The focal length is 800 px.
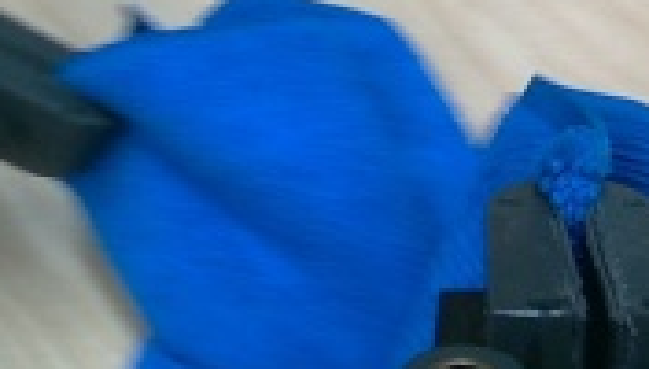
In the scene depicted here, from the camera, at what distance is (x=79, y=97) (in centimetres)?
18.8

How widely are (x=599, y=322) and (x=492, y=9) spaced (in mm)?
200

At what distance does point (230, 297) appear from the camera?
18.0 centimetres

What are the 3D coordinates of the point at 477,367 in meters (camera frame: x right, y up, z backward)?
(0.014, -0.017, -0.072)

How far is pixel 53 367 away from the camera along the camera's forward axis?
206 mm

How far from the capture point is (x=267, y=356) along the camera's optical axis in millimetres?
172

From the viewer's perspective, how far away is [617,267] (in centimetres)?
8.3

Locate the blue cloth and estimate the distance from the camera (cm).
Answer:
[271, 212], 18.1 cm

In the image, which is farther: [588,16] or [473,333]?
[588,16]

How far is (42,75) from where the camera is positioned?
7.35 inches

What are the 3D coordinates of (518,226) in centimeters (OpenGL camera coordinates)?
(2.4, -0.5, -9.6)

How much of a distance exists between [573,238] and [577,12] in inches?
7.18

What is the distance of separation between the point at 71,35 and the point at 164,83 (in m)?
0.100

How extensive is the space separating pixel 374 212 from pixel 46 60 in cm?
7.8

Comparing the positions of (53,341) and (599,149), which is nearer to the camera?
(599,149)

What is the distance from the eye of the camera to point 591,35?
25.4cm

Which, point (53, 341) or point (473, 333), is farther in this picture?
point (53, 341)

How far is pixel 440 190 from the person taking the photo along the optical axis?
0.174m
